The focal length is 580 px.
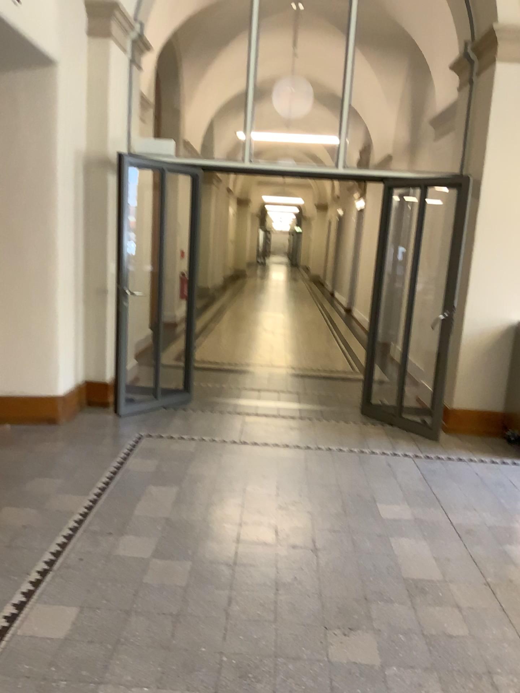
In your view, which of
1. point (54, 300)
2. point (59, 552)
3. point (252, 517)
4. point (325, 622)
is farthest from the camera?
point (54, 300)

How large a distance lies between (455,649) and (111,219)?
3.94m

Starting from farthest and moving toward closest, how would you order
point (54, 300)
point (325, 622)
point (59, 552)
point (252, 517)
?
1. point (54, 300)
2. point (252, 517)
3. point (59, 552)
4. point (325, 622)

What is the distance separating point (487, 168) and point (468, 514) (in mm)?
2758

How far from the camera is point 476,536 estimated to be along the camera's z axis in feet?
10.4

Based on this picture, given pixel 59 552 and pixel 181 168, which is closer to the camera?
pixel 59 552

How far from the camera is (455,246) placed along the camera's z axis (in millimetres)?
4785

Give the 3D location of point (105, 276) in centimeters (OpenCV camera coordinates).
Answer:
(-131, -54, 495)

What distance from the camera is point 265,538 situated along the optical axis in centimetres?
301

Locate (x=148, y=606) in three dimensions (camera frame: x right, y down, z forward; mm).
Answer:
(-459, 1116, 2414)

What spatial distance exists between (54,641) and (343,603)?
1189mm

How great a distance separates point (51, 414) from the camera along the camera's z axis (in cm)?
457

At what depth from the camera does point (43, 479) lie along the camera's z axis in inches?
139

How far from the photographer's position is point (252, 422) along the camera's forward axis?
4867 millimetres

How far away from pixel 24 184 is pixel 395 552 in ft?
11.6

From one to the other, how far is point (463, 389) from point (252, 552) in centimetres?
284

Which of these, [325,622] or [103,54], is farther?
[103,54]

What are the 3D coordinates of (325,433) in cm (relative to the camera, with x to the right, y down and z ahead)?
(54, 77, 472)

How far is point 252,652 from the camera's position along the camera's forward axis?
7.16 feet

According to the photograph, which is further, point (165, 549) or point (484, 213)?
point (484, 213)

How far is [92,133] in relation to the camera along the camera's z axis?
4.73 metres

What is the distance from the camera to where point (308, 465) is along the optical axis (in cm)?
402

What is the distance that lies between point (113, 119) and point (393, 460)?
3563 millimetres
